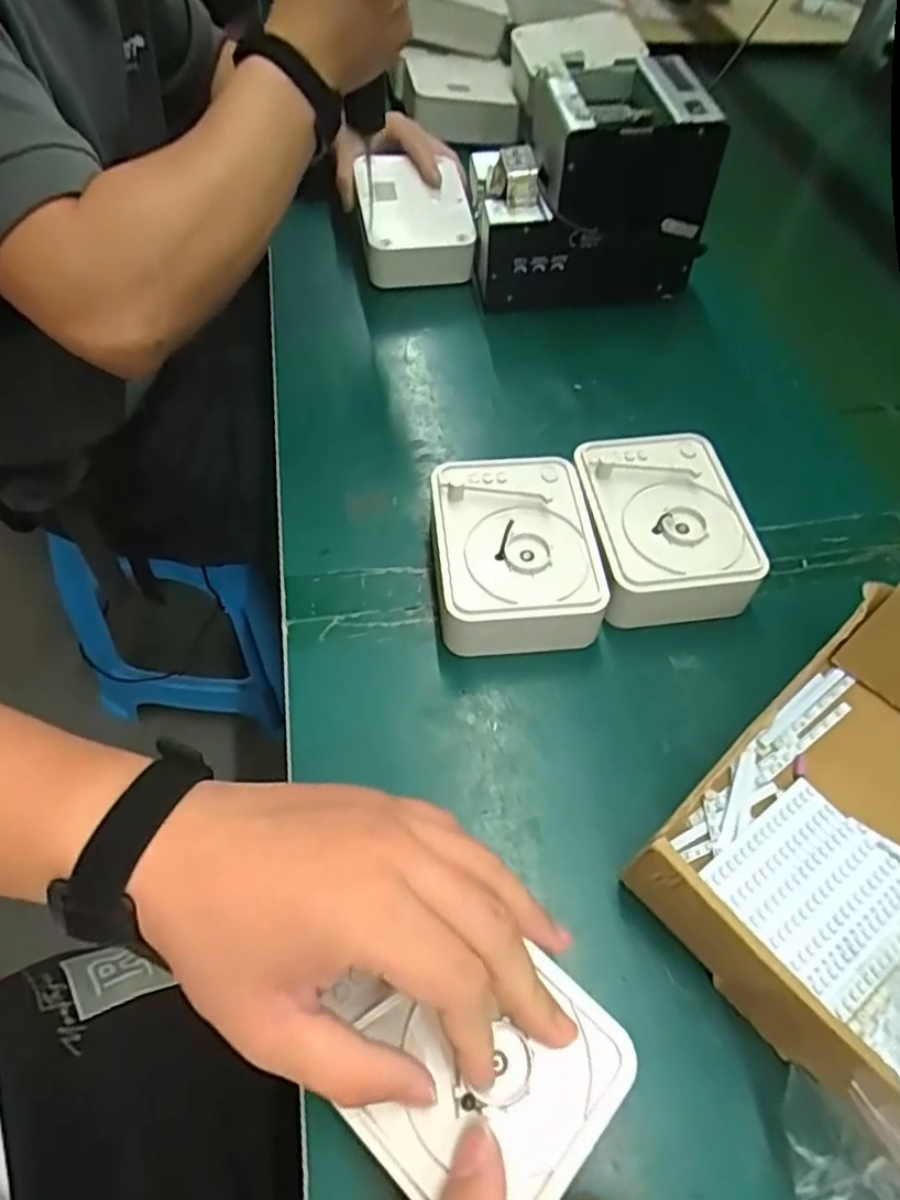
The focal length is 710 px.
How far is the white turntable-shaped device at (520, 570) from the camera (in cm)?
45.6
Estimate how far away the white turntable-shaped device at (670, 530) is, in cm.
47.0
